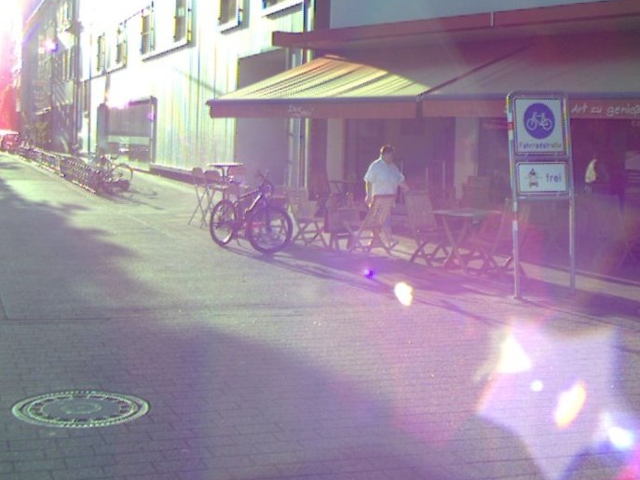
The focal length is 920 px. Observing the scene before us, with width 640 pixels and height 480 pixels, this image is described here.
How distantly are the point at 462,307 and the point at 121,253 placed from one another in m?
5.41

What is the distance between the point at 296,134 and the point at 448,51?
18.1 feet

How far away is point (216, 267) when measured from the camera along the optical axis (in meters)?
11.6

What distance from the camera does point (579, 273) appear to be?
11.8m

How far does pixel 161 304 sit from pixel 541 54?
25.9 ft

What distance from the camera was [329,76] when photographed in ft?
53.3

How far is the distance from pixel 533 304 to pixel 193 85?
21104 mm

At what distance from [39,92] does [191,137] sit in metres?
46.2

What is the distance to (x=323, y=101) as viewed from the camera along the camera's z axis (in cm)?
1467

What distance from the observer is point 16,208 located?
794 inches

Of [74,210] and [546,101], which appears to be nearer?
[546,101]

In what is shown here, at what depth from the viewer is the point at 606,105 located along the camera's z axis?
1139 cm

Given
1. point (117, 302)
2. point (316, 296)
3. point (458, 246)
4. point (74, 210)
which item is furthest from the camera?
point (74, 210)

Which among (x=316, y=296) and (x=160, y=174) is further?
(x=160, y=174)

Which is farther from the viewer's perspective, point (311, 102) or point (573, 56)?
point (311, 102)

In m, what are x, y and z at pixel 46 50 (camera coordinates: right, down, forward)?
(-22.67, -14.93, 73.47)

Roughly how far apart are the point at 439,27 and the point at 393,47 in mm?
2340

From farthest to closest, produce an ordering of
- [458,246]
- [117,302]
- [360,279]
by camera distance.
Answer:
[458,246], [360,279], [117,302]

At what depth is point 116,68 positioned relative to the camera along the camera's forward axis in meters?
42.1

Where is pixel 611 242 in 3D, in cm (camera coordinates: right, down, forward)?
(447, 1, 1507)

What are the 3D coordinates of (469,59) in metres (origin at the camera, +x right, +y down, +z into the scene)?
(2.35, -2.79, 14.95)

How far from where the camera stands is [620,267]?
1229 cm

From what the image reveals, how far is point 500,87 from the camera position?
12516mm
